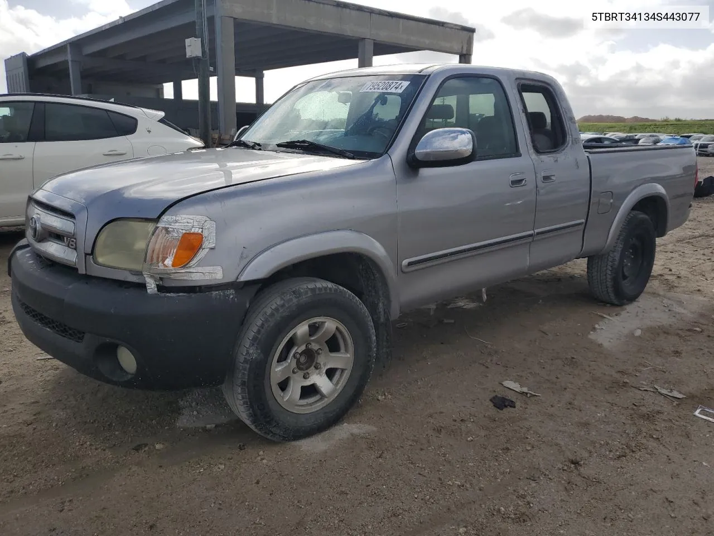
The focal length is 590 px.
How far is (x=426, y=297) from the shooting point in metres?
3.43

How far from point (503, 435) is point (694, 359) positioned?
195cm

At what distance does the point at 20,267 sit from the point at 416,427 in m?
2.13

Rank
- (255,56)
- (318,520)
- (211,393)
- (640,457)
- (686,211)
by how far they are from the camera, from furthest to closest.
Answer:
(255,56)
(686,211)
(211,393)
(640,457)
(318,520)

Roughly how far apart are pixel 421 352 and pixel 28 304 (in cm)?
241

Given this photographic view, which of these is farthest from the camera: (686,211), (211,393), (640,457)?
(686,211)

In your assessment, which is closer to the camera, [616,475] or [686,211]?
[616,475]

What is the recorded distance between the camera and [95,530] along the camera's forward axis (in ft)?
7.38

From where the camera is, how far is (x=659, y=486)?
2.60m

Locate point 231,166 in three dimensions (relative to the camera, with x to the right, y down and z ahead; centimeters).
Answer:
(-64, -52, 304)

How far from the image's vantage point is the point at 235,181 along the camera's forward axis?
2688mm

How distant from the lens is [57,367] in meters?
3.67

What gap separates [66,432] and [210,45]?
20.7 meters

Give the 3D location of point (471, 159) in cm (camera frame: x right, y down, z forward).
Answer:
(62, -59, 321)

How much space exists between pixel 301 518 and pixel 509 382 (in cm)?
177

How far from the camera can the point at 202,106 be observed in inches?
478

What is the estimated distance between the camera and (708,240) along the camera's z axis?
832 centimetres

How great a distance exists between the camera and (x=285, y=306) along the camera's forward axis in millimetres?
2633

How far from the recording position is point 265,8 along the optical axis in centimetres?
1598

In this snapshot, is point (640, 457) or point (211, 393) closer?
point (640, 457)

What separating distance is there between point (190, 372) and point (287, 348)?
0.50 metres

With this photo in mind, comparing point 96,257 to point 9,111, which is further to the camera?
point 9,111

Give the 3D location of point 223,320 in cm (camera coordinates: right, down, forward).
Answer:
(-56, 22, 249)
